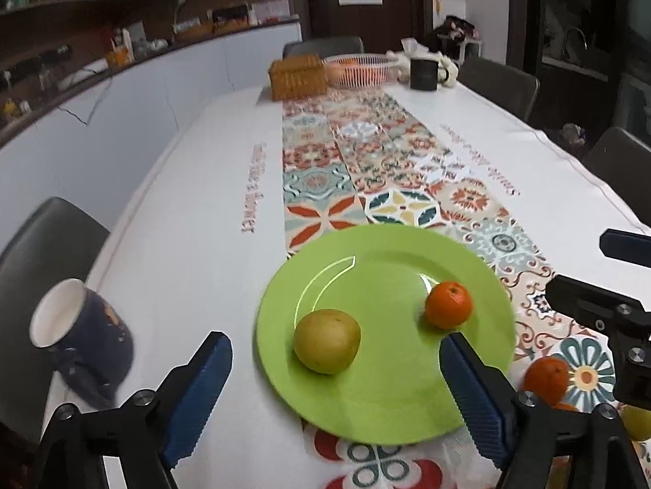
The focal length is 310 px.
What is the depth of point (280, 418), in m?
0.208
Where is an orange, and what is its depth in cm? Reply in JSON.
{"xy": [448, 303], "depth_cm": 22.9}
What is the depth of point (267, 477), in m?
0.174
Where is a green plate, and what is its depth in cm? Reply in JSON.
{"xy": [376, 274], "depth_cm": 29.6}
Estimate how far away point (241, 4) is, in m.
1.440
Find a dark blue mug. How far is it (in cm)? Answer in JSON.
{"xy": [87, 342], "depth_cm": 18.6}
